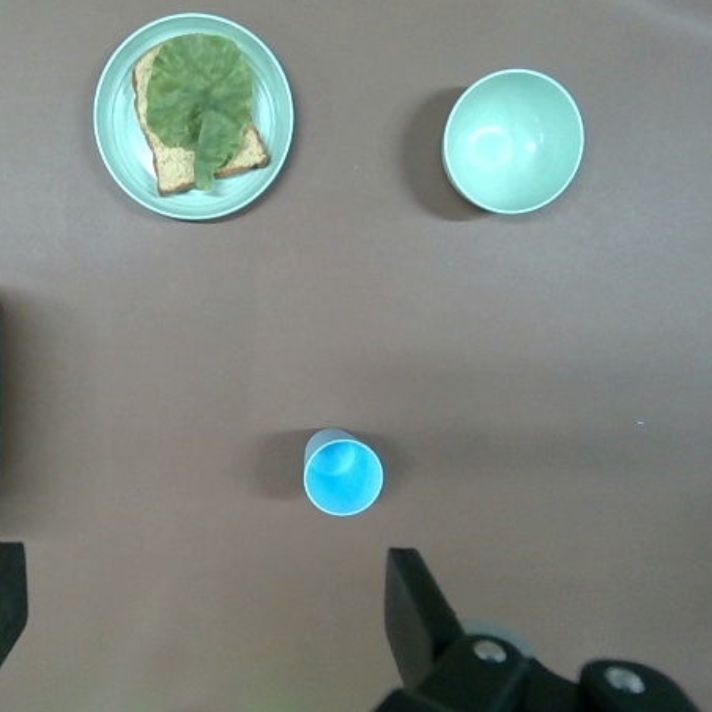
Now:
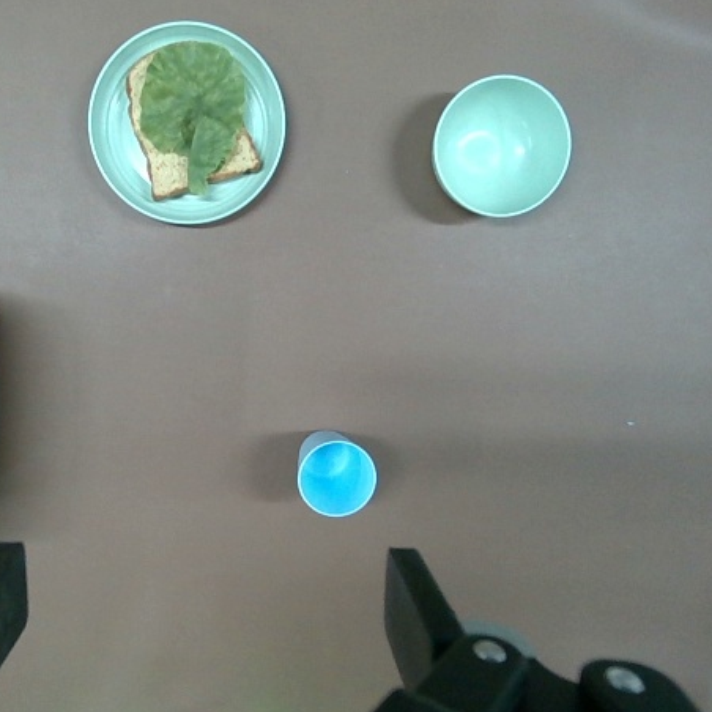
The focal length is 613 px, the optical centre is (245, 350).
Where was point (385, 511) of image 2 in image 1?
[391, 509]
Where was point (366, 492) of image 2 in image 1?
[372, 490]
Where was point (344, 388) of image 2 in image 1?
[350, 386]
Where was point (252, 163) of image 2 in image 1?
[260, 157]
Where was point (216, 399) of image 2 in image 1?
[222, 396]
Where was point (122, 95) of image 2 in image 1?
[127, 88]
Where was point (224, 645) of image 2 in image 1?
[228, 642]
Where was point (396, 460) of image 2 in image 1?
[402, 459]
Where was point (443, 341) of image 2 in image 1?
[451, 338]
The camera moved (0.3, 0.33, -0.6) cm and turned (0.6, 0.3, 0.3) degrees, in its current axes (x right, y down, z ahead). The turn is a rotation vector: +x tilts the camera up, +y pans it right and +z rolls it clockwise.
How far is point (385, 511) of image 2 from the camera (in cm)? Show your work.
In image 1: (391, 509)
Lens distortion: small
With the camera's turn undone = (391, 509) rotated by (-0.6, -0.3, -0.3) degrees = (389, 515)
Disparity in x = 389 − 385 = 4 px, too small to triangulate
Depth by eye ≈ 68.9 cm
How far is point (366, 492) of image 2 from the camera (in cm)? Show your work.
In image 1: (372, 490)
Lens distortion: small
With the camera's turn undone = (372, 490) rotated by (-0.6, -0.3, -0.3) degrees = (370, 496)
Disparity in x = 370 − 366 = 4 px, too small to triangulate
Depth by eye ≈ 60.6 cm
